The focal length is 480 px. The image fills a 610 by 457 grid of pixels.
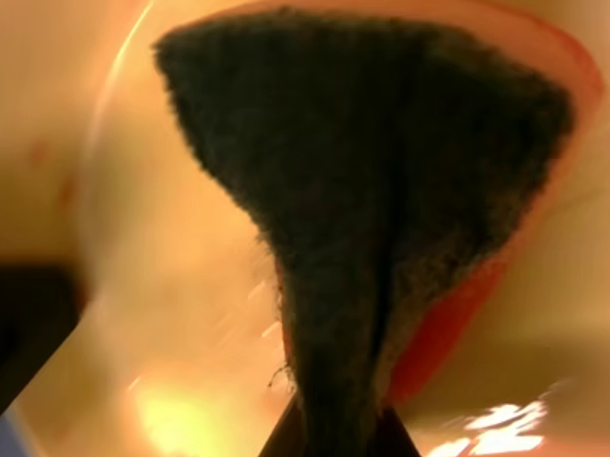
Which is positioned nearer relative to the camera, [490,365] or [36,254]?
[490,365]

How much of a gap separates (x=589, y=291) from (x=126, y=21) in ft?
0.318

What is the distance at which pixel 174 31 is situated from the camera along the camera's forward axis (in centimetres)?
8.8

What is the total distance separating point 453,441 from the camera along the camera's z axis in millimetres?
95

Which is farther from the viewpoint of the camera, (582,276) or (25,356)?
(25,356)

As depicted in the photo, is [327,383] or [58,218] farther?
[58,218]

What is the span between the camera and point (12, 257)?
114 millimetres

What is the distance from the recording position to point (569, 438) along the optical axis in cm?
8.8

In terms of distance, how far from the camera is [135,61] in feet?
0.309

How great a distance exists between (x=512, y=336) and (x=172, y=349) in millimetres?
74

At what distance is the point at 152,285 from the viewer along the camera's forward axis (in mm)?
109

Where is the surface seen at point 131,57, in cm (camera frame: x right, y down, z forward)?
(-3.3, -3.3, 9.4)

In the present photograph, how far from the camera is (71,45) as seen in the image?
0.314 feet

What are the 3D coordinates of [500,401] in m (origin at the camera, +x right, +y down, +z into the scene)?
(0.038, 0.033, 0.090)

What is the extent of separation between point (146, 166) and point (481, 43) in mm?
68

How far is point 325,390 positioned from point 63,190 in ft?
0.247

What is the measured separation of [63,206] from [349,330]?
0.075m

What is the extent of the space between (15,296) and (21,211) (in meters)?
0.024

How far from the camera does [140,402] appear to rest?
122 millimetres

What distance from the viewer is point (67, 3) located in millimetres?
91

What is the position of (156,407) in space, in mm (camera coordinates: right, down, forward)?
(-36, 44, 121)
